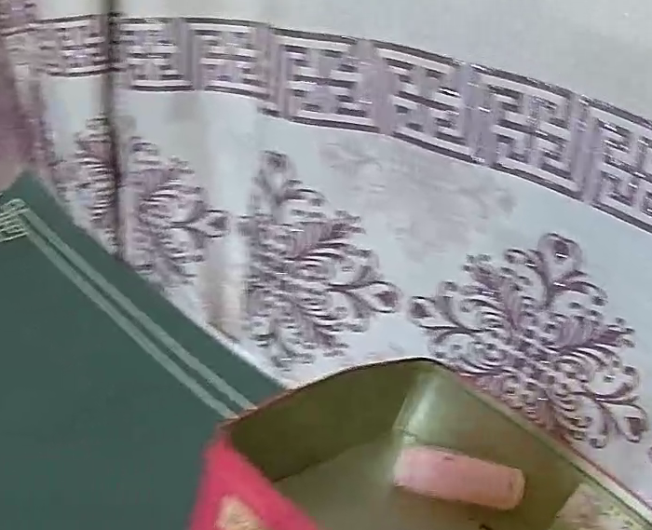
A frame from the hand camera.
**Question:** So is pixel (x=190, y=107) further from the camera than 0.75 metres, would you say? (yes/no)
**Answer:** No.

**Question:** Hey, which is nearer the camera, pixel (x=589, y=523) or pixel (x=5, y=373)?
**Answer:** Pixel (x=589, y=523).

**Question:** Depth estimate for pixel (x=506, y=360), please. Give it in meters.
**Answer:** 0.310 metres.

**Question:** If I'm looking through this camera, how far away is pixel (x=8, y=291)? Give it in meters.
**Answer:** 0.410 metres.

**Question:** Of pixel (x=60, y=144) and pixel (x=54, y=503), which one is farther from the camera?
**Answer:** Pixel (x=60, y=144).

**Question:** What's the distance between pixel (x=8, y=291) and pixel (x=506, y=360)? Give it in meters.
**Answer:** 0.370 metres.

